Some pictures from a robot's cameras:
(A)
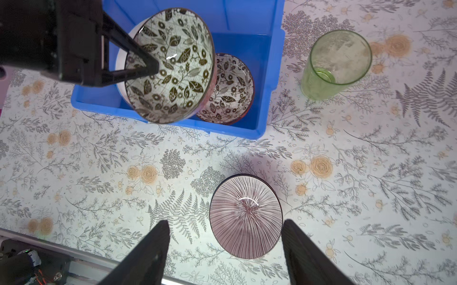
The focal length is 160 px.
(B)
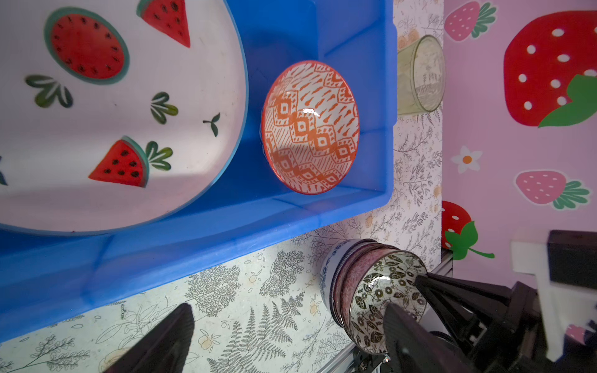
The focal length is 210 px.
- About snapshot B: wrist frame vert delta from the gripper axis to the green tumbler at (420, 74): 9.7 cm up
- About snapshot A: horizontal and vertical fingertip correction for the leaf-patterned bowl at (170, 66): 7.4 cm left; 7.1 cm up
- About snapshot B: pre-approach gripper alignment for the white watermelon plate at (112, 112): 12.2 cm left; 7.1 cm up
